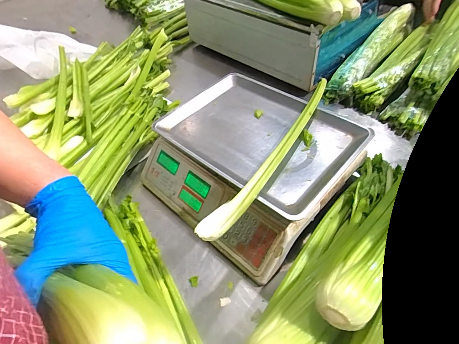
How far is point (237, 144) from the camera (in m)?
0.52
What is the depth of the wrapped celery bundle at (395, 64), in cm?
78.0
